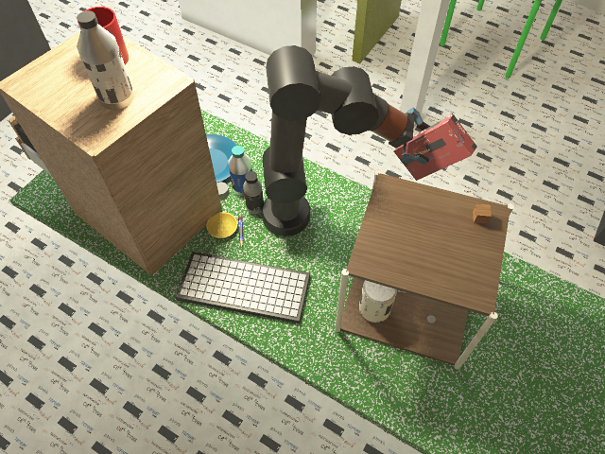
Of the bottle seen at (253, 193) and the can seen at (376, 302), the one in front from the camera's view is the can.
From the lens, the spot at pixel (313, 151) is about 2.4 m away.
The keyboard seen at (244, 287) is at a depth of 1.3 m.
The estimated distance from the can seen at (376, 302) to the keyboard seen at (244, 287) is 0.3 m.
From the lens, the spot at pixel (341, 183) is about 1.5 m away.
